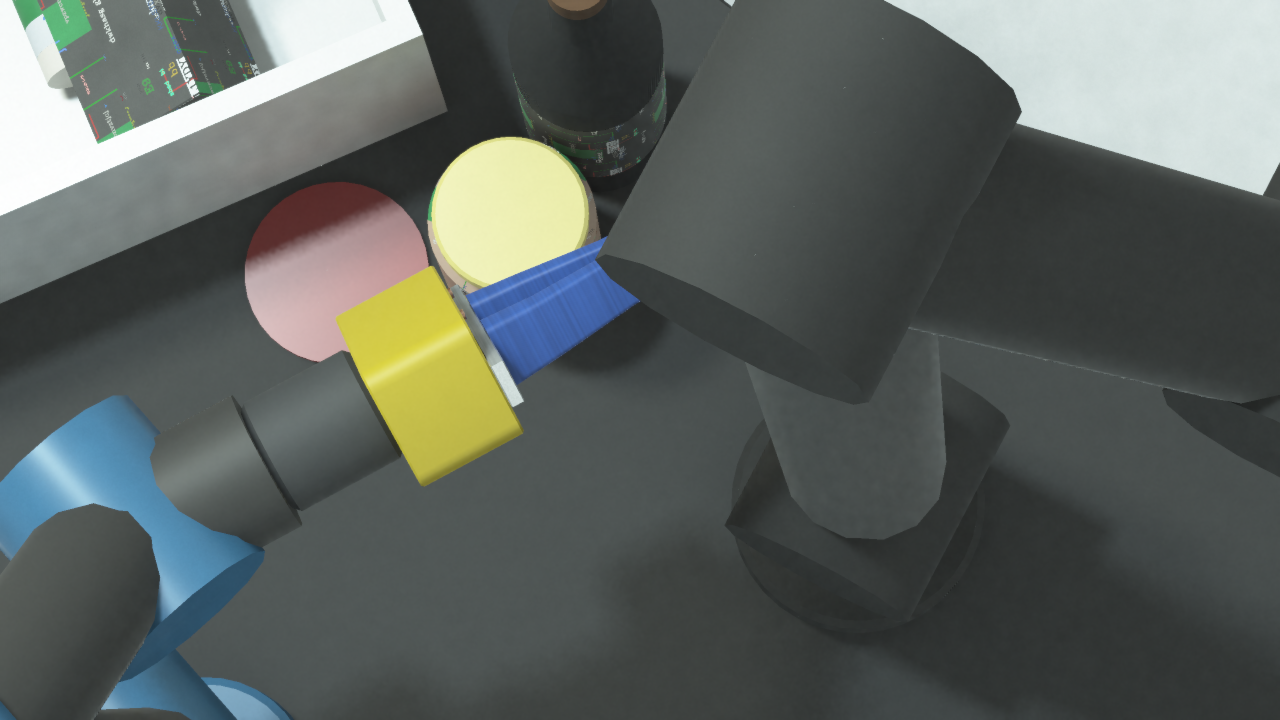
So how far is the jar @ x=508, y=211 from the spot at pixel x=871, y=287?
67cm
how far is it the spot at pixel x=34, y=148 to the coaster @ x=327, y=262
17cm
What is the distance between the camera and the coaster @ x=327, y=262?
191cm
